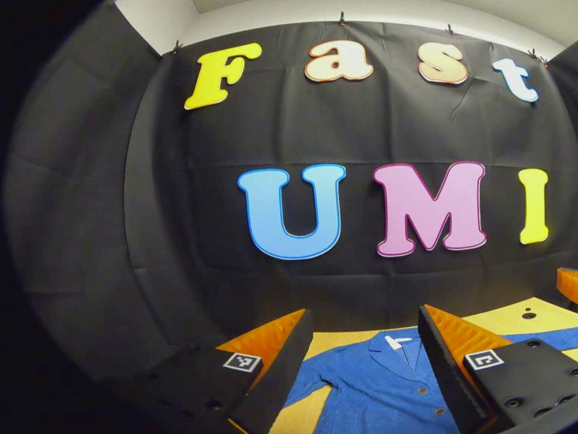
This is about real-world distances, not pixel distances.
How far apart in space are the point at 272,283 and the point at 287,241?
17.5 cm

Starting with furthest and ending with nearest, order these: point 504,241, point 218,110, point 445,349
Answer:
1. point 218,110
2. point 504,241
3. point 445,349

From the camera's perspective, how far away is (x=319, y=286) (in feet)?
2.37

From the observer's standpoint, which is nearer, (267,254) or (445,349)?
(445,349)

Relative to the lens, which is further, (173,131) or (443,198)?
(173,131)

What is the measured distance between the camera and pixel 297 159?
2.292 feet

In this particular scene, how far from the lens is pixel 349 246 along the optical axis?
68.6 centimetres

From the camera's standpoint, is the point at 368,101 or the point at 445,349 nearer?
the point at 445,349

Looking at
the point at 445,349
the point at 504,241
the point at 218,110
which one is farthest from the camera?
the point at 218,110

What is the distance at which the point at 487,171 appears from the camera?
55.6 cm

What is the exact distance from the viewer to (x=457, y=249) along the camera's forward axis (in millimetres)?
593

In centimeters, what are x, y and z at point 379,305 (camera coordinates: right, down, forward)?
(27.0, 32.7, 67.8)

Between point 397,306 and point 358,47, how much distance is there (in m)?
1.04

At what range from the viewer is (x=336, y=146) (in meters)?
0.67

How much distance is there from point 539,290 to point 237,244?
1164mm

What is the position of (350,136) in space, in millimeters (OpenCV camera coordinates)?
(173, -273, 661)

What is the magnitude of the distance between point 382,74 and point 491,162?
19.60 inches

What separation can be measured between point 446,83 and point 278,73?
58.6 cm

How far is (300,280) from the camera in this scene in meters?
0.73

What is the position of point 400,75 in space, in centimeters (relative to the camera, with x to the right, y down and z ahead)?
(33.0, -53.7, 60.3)

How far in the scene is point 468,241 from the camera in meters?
0.57

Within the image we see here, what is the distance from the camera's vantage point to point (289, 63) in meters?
0.68

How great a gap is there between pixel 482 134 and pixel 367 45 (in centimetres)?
55.3
